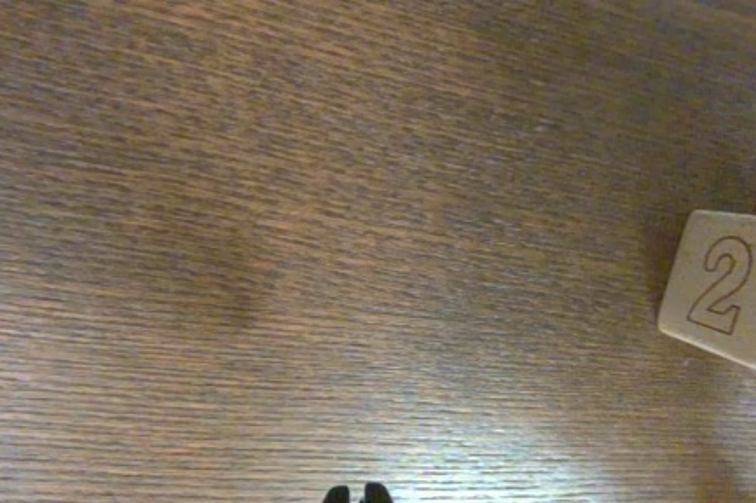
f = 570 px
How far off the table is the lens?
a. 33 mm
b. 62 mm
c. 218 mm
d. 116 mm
d
